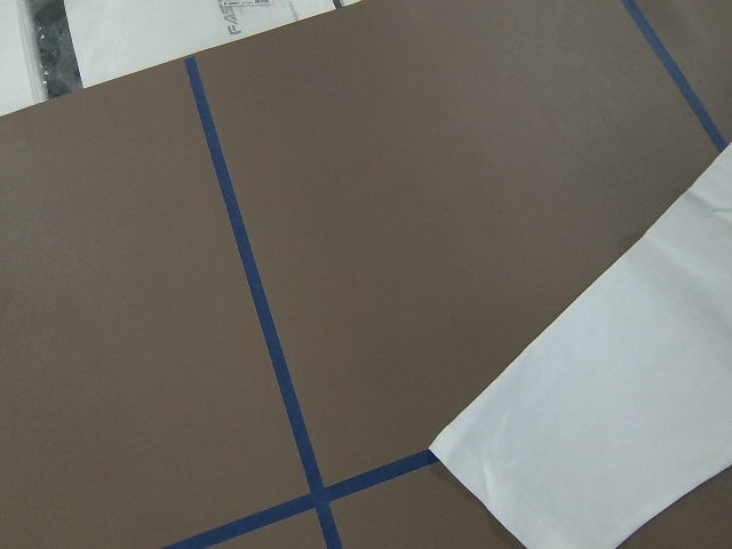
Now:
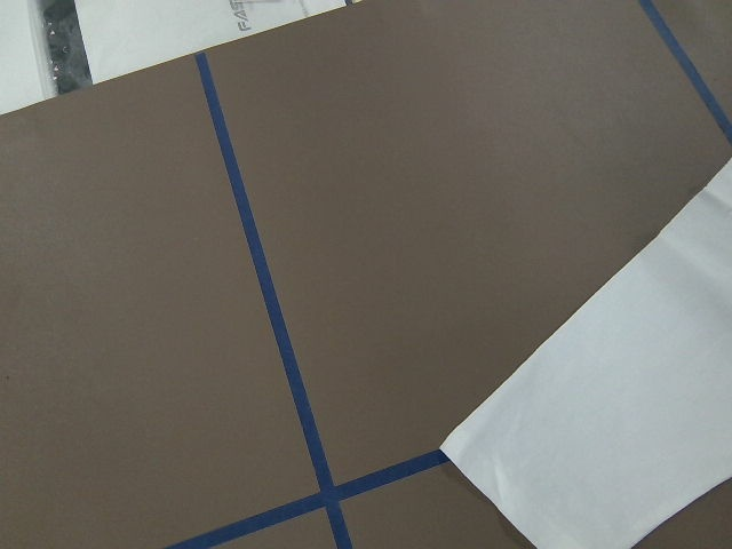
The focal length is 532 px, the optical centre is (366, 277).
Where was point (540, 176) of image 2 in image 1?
[527, 178]
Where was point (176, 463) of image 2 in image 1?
[167, 466]
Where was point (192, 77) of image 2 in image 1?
[182, 81]
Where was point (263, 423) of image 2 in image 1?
[253, 425]
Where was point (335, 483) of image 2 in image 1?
[325, 484]
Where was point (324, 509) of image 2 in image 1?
[314, 510]
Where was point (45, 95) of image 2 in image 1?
[35, 99]
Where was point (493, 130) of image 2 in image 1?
[481, 133]
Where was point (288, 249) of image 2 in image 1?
[278, 252]
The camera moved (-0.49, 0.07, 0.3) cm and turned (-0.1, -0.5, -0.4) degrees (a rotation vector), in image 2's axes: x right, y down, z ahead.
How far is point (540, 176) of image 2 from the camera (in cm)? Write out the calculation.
In image 1: (527, 178)
Lens distortion: small
With the camera's turn undone = (527, 178) rotated by (0.1, 0.5, 0.4) degrees = (533, 178)
Shift in x = 533 − 540 = -7 px, too small to triangulate
Depth ≈ 43.4 cm
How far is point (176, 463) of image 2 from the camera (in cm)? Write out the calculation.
In image 1: (167, 466)
Lens distortion: small
With the camera's turn undone = (167, 466) rotated by (0.1, 0.5, 0.4) degrees = (171, 463)
Shift in x = 171 − 176 = -5 px, too small to triangulate
Depth ≈ 38.1 cm
